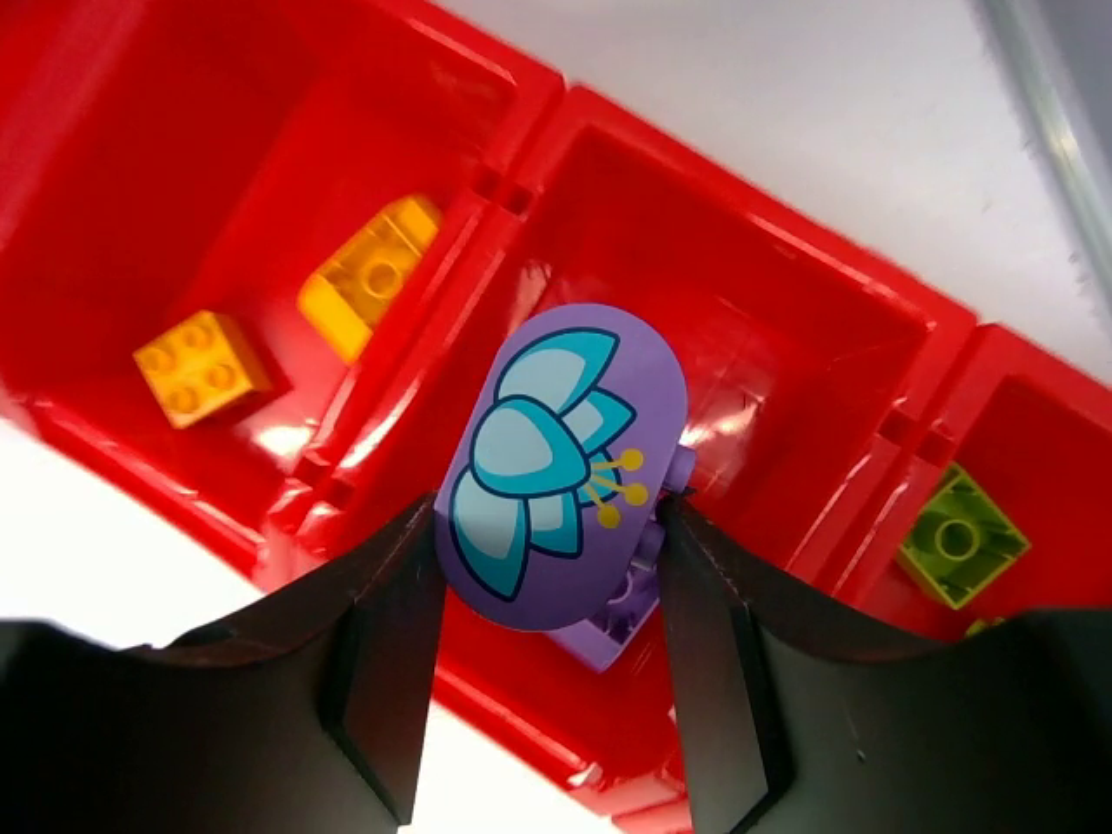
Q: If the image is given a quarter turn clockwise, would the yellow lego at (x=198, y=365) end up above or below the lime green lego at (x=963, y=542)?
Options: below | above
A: above
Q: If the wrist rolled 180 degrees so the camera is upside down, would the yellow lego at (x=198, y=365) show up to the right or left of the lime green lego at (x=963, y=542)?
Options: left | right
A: right
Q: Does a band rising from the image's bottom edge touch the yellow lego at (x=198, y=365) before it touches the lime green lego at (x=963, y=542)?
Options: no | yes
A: no
